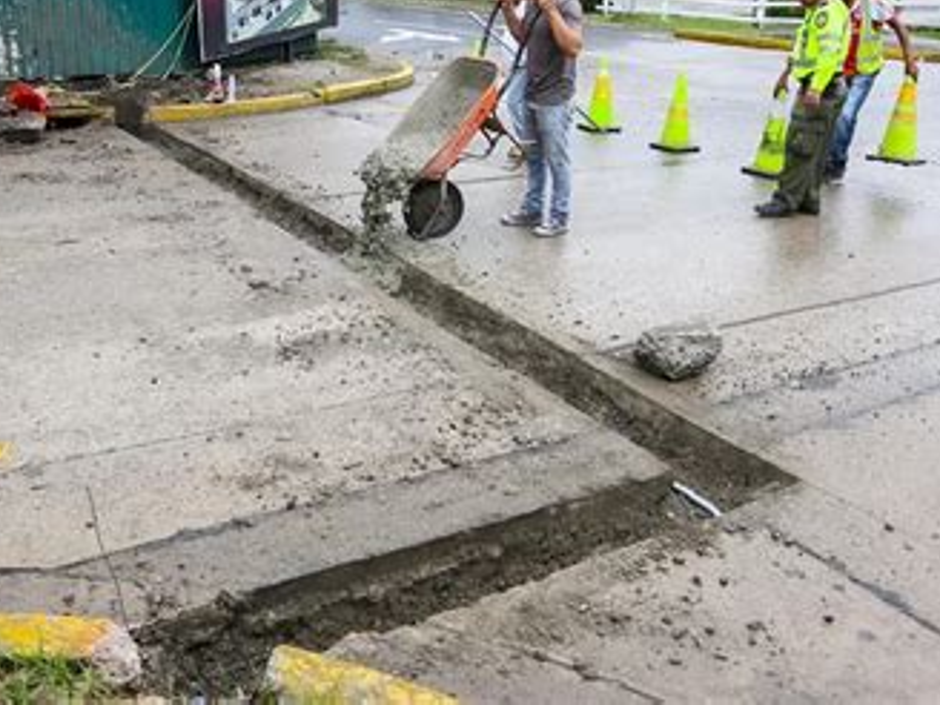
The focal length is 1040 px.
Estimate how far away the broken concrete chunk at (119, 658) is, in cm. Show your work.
Endpoints: (104, 629), (139, 679)
Actual span ~ 16.0 cm
Span in pixels = sqrt((139 - 104)**2 + (679 - 629)**2) = 61 px
Distance from the camera = focal length * actual span / span in pixels = 1040 * 16.0 / 61 = 272.8 cm
